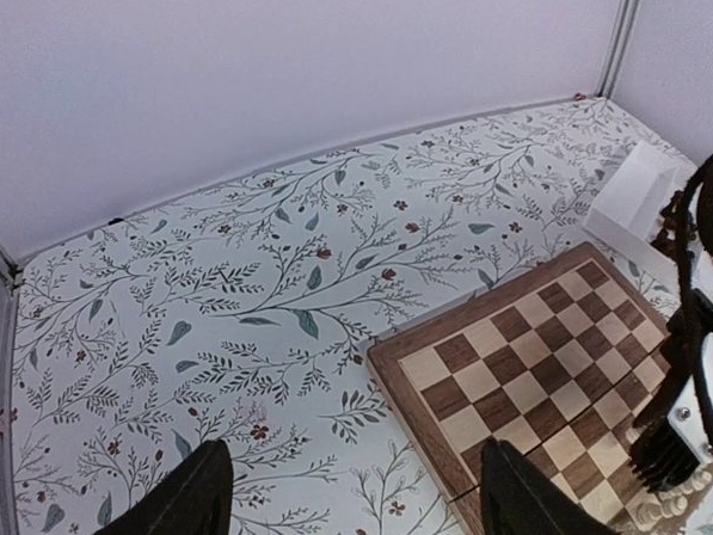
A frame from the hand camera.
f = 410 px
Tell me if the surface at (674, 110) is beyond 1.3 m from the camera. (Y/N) N
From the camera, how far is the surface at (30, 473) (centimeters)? I'd say 26.8 cm.
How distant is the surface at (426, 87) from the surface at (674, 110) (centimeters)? Best guess: 54.3 cm.
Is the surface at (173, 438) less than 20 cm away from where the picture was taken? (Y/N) N
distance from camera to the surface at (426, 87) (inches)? It's roughly 22.8 in from the lens.
